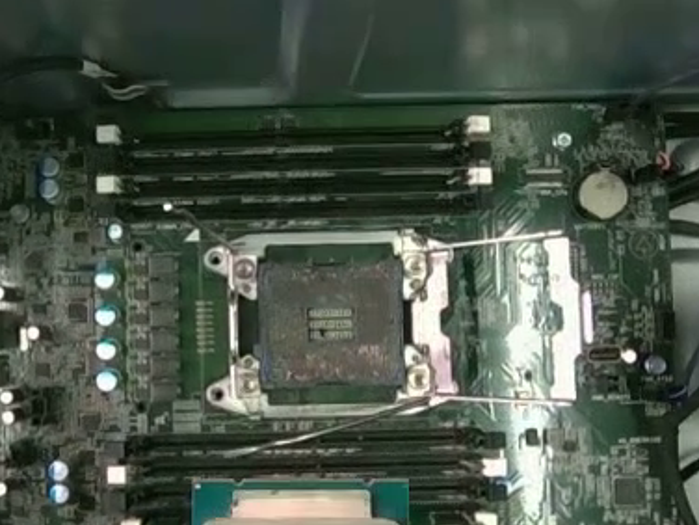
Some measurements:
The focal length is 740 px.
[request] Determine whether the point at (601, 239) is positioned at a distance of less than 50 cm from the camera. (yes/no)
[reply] Yes.
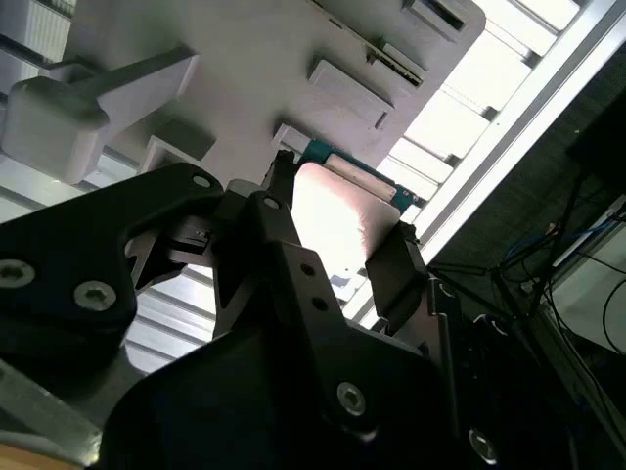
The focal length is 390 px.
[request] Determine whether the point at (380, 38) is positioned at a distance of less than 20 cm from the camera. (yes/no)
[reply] No.
